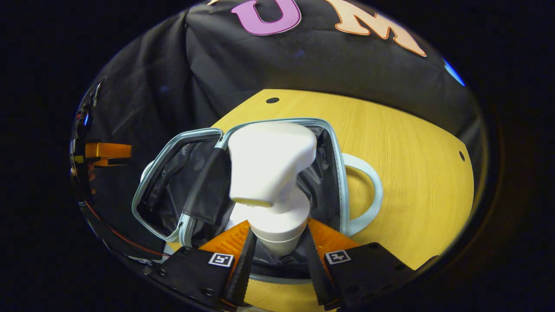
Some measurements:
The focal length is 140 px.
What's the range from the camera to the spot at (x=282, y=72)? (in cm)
roughly 51.1 cm
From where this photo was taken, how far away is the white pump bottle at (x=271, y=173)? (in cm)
roughly 5.8 cm
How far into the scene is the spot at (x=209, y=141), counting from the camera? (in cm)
roughly 34.1 cm
